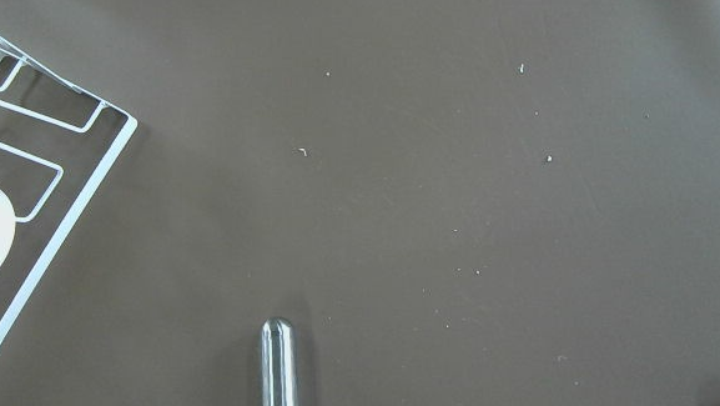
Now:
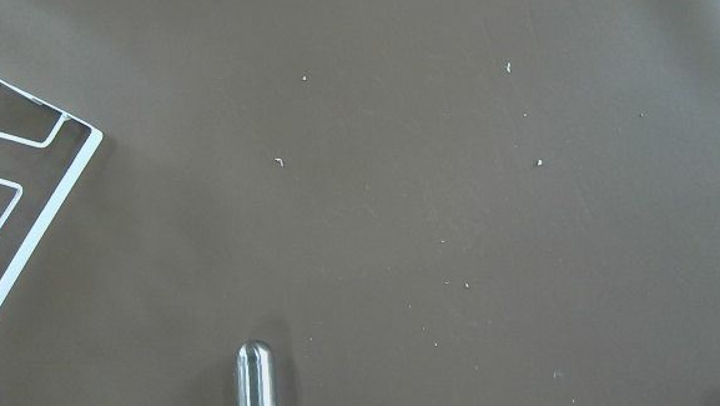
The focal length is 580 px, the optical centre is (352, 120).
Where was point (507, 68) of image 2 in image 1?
[520, 68]
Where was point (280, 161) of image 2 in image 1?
[303, 151]
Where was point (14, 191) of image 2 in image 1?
[55, 172]
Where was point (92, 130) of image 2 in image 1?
[129, 118]
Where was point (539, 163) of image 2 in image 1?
[549, 159]
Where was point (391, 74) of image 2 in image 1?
[409, 72]
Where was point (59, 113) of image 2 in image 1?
[97, 100]
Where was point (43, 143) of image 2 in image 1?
[82, 128]
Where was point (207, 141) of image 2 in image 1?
[235, 131]
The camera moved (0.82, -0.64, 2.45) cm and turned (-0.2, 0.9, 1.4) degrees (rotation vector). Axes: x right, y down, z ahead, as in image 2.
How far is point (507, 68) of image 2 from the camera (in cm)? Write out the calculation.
Match in image 1: (520, 68)
Lens distortion: small
Without the rotation = (520, 68) rotated by (0.2, -0.9, -1.4) degrees = (509, 62)
Disparity in y = 62 - 68 = -6 px, too small to triangulate
Depth by eye: about 41.7 cm
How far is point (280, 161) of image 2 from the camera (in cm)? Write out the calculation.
Match in image 1: (303, 151)
Lens distortion: small
Without the rotation = (303, 151) rotated by (0.2, -0.9, -1.4) degrees = (295, 150)
Disparity in x = 295 - 280 = 15 px
Pixels from centre = 295 - 352 = -57 px
Depth = (focal length * move right - pixels from centre * move ahead) / disparity = (580 * 0.82 - (-57) * 2.45) / 15 = (475.6 - (-139.65)) / 15 = 615.25 / 15 = 41.0 cm
